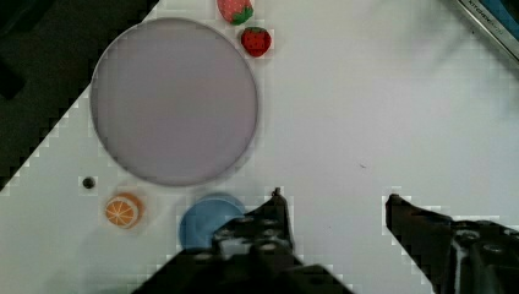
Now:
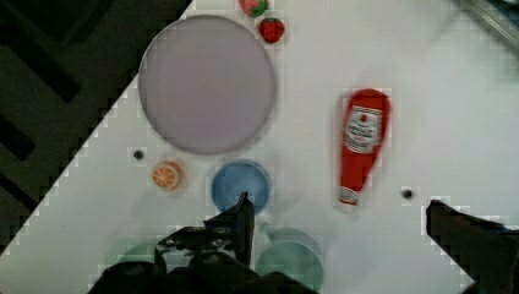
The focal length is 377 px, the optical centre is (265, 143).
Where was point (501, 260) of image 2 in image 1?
on the gripper
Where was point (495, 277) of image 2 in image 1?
on the gripper
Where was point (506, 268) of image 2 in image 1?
on the gripper
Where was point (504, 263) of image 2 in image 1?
on the gripper
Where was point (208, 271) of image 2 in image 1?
on the gripper
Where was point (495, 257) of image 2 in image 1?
on the gripper
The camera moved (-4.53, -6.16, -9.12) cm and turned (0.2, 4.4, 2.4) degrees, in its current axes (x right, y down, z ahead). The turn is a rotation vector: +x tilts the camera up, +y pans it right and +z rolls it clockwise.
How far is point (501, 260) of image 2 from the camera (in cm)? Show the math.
In image 1: it moves with the camera, so can't triangulate
Depth by eye ~ 12.0 cm
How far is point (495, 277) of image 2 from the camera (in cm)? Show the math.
In image 1: it moves with the camera, so can't triangulate
Depth by eye ~ 12.3 cm
